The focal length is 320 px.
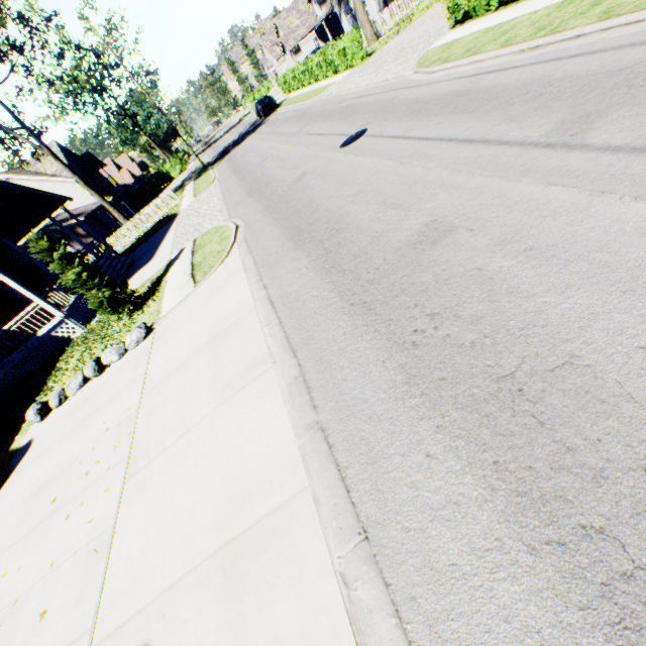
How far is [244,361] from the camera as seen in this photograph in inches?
224

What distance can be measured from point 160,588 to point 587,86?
9745mm

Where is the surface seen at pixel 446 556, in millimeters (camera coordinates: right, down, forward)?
(944, 1783, 2465)

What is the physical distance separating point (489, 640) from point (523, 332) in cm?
249

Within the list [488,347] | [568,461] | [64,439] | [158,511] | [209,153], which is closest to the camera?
[568,461]

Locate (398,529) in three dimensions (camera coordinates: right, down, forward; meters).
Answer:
(0.64, 1.76, 2.76)

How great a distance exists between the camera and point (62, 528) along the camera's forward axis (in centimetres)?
551

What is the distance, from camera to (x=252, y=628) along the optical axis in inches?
112

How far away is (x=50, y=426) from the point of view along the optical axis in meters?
9.03

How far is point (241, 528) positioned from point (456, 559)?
226 cm

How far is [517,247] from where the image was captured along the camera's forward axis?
4.07 meters

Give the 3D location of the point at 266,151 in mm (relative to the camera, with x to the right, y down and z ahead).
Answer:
(-3406, -10403, 19641)

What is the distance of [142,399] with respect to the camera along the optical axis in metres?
7.04

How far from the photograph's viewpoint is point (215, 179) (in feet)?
80.0

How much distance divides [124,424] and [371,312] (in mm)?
5711

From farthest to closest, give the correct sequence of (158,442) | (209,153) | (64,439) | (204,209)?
1. (209,153)
2. (204,209)
3. (64,439)
4. (158,442)

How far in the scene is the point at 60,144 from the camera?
3934cm

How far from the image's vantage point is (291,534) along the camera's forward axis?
3.22 meters

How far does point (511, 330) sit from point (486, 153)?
13.8 ft

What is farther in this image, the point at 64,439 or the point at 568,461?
the point at 64,439

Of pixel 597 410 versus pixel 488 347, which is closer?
pixel 597 410

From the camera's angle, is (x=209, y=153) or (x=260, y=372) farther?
(x=209, y=153)

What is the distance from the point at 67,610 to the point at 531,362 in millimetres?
6422
